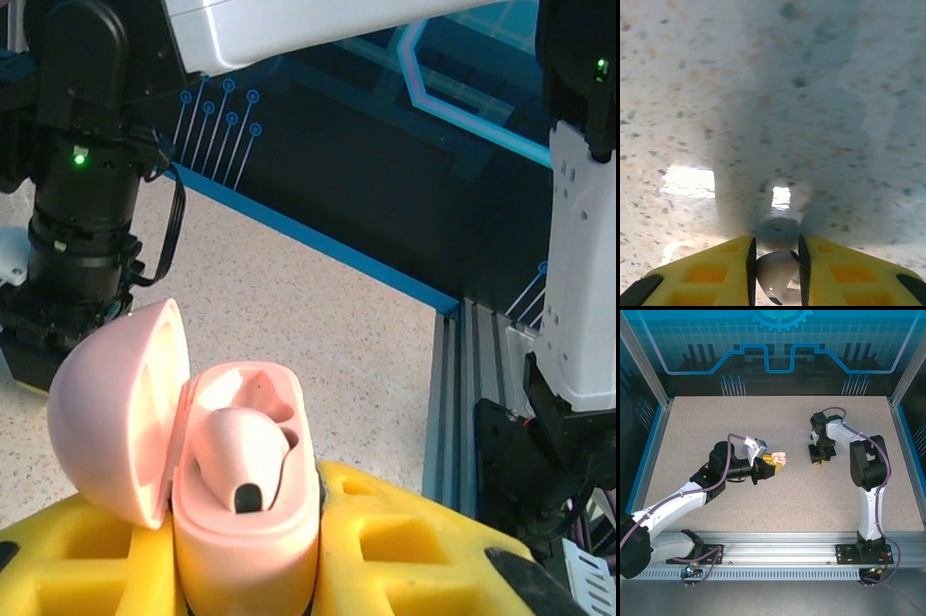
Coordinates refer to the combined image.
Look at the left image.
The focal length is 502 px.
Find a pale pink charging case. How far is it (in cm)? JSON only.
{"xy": [245, 520], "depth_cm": 6.1}
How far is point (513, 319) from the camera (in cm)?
69.5
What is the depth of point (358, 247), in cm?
72.4
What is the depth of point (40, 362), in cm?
31.9
